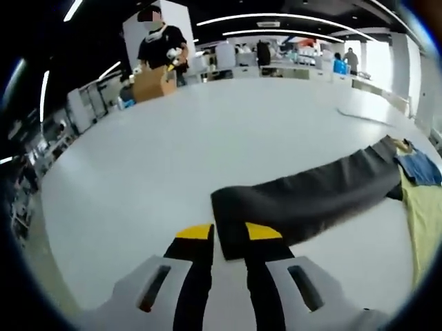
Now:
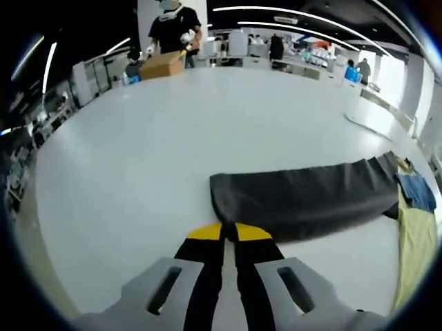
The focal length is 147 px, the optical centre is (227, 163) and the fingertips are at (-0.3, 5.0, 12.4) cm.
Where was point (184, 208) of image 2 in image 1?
[189, 223]
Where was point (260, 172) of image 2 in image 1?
[261, 183]
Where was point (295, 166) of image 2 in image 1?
[293, 171]
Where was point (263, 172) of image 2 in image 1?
[264, 182]
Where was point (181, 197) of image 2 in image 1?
[185, 213]
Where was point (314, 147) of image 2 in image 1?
[311, 146]
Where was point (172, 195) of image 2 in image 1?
[176, 212]
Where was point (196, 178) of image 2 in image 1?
[198, 193]
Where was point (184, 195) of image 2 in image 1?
[188, 211]
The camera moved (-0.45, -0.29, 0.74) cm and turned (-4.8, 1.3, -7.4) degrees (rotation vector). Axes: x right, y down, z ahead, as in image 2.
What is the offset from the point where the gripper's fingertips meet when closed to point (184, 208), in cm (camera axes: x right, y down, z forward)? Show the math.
Match in image 1: (189, 223)
Lens distortion: small
Corrected for the turn = (189, 223) rotated by (4.8, -1.3, 7.4) degrees = (180, 204)
Shift in x = 180 - 184 = -4 px, too small to triangulate
Estimated depth: about 17.0 cm
Right of the camera: about -5.3 cm
Down from the camera: about 5.6 cm
Offset = (right, down, depth) - fingertips = (-5.3, 5.6, 17.0) - (-0.3, 5.0, 12.4) = (-5.0, 0.6, 4.6) cm
Would closing now pinch that exact spot? no
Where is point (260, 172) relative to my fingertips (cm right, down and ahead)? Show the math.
Match in image 1: (261, 183)
Lens distortion: small
Corrected for the turn = (261, 183) rotated by (4.8, -1.3, 7.4) degrees = (255, 174)
Shift in x = 255 - 260 = -5 px, too small to triangulate
Estimated depth: about 19.1 cm
Right of the camera = (x - centre x) * depth / focal length = (260 - 227) * 19.1 / 147 = 4.3 cm
Down from the camera = (y - centre y) * depth / focal length = (172 - 163) * 19.1 / 147 = 1.2 cm
Offset = (right, down, depth) - fingertips = (4.3, 1.2, 19.1) - (-0.3, 5.0, 12.4) = (4.6, -3.8, 6.7) cm
Would closing now pinch that exact spot? no
